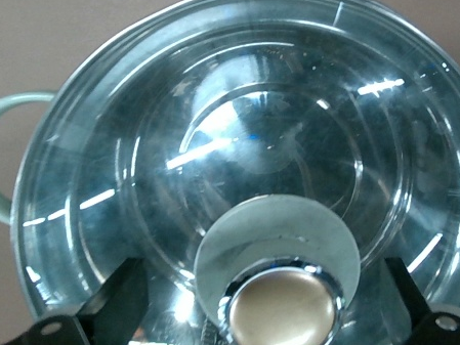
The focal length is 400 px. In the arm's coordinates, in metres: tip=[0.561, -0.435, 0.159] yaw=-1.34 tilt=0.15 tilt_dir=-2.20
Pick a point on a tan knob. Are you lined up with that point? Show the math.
Tan knob: at (281, 316)
Going straight down, the gripper lands at: (265, 266)
Error right in the image ≈ 0.004 m
Error up in the image ≈ -0.003 m
Image right, in the arm's axes = (cos(yaw), sin(yaw)) = (cos(-1.34), sin(-1.34)) = (0.229, -0.973)
Image up, in the arm's axes = (-sin(yaw), cos(yaw)) = (0.973, 0.229)
Move = error right * image right + error up * image up = 0.004 * (0.229, -0.973) + (-0.003) * (0.973, 0.229) = (-0.002, -0.005) m
Target = tip + move = (0.561, -0.435) + (-0.002, -0.005) = (0.559, -0.440) m
Length of the move = sqrt((-0.002)^2 + (-0.005)^2) = 0.005 m
Lined up (within 0.02 m)? 0.005 < 0.02, so yes
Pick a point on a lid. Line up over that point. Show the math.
Lid: at (262, 86)
Going straight down, the gripper lands at: (265, 266)
Error right in the image ≈ 0.003 m
Error up in the image ≈ 0.062 m
Image right, in the arm's axes = (cos(yaw), sin(yaw)) = (cos(-1.34), sin(-1.34)) = (0.229, -0.973)
Image up, in the arm's axes = (-sin(yaw), cos(yaw)) = (0.973, 0.229)
Move = error right * image right + error up * image up = 0.003 * (0.229, -0.973) + 0.062 * (0.973, 0.229) = (0.061, 0.011) m
Target = tip + move = (0.561, -0.435) + (0.061, 0.011) = (0.622, -0.424) m
Length of the move = sqrt(0.061^2 + 0.011^2) = 0.062 m
Already lined up (within 0.02 m)? 0.062 >= 0.02, so no
